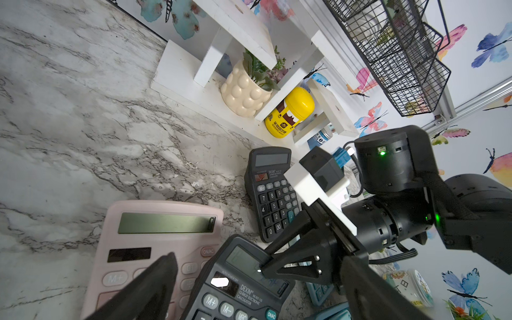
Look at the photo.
Query: Looking at this photo directly, which side of the picture is the pink calculator seen at (148,229) on, left or right?
[A] right [B] left
Result: B
Query: A lid slides in horizontally and hides the pink calculator seen at (148,229) only after hiding the cream vase. From which side of the image does it enter: right or left?
[A] right [B] left
Result: A
Query: Is it false that the pink calculator seen at (148,229) is closer to the camera than the cream vase?
[A] yes [B] no
Result: B
Query: If a ripple spread out evenly in all directions from the camera, which object would it pass first, the pink calculator seen at (148,229) or the cream vase?
[A] the pink calculator [B] the cream vase
Result: A
